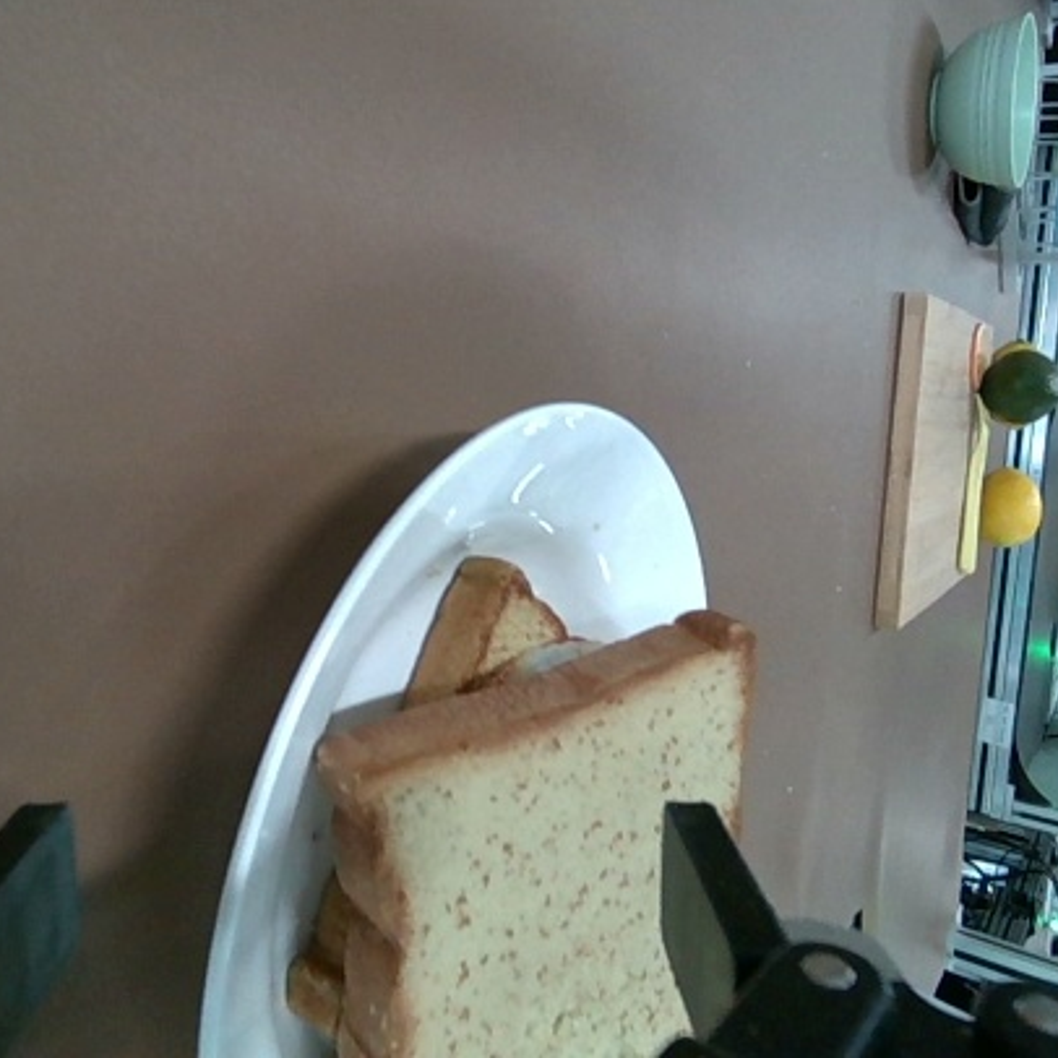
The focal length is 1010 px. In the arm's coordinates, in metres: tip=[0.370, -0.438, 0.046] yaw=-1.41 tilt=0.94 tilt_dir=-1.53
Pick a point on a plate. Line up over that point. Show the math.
Plate: pixel (561, 491)
Spot straight below the gripper: (277, 787)
Gap right in the picture ≈ 0.119 m
Gap up in the picture ≈ 0.028 m
Picture right, in the arm's axes = (cos(yaw), sin(yaw)) = (cos(-1.41), sin(-1.41)) = (0.160, -0.987)
Picture up, in the arm's axes = (-sin(yaw), cos(yaw)) = (0.987, 0.160)
Move = gap right · picture right + gap up · picture up = 0.119 · (0.160, -0.987) + 0.028 · (0.987, 0.160) = (0.047, -0.113) m
Target = tip + move = (0.370, -0.438) + (0.047, -0.113) = (0.417, -0.551) m
Length of the move = √(0.047² + (-0.113)²) = 0.122 m
Lined up to begin with (within 0.02 m)? 0.122 ≥ 0.02, so no
